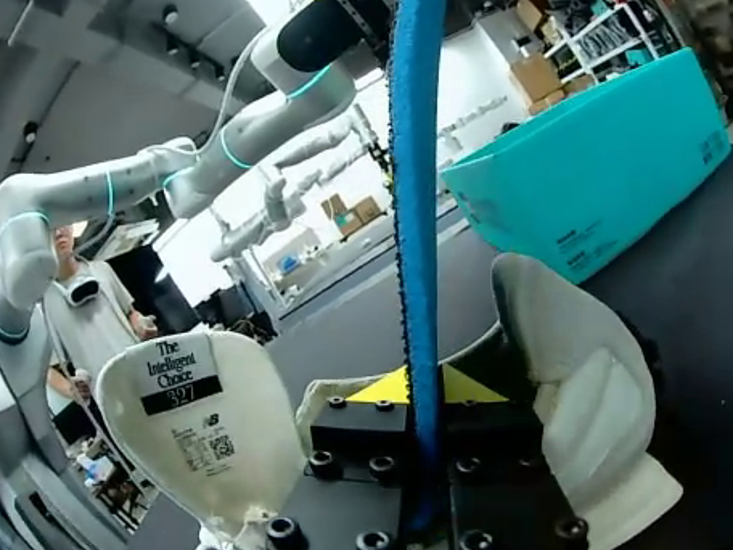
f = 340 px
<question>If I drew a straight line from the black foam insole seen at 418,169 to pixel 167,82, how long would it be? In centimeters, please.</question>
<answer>347 centimeters.</answer>
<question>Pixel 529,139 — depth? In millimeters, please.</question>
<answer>227 millimeters.</answer>
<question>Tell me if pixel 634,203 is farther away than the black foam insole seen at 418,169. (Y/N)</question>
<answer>Y.</answer>
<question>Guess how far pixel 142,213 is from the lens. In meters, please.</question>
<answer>4.73 meters.</answer>
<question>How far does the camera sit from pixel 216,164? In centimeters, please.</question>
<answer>56 centimeters.</answer>
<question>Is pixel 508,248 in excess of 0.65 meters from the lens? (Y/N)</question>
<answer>N.</answer>
